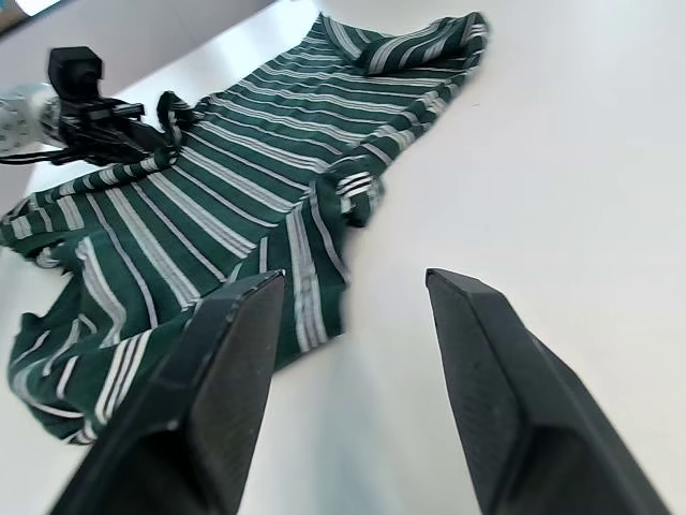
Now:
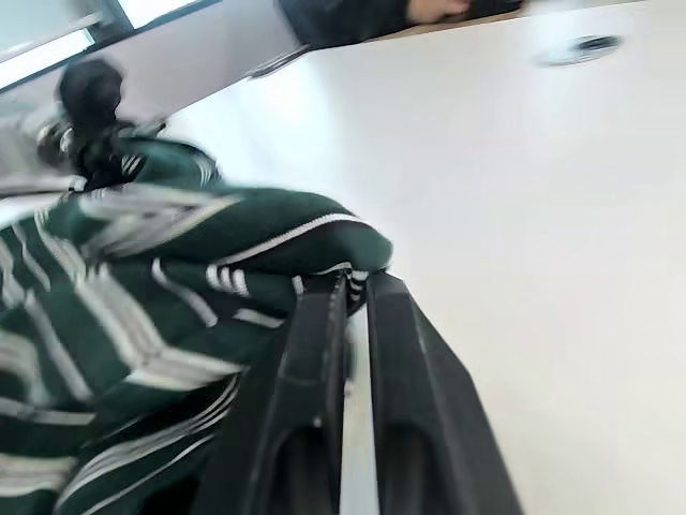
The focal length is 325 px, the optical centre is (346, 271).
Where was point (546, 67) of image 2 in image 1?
out of view
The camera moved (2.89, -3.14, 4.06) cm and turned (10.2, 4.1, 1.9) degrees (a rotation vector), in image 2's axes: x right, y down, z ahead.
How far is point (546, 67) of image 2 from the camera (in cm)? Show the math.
Match in image 1: out of view, so can't triangulate
Depth by eye ≈ 25.3 cm
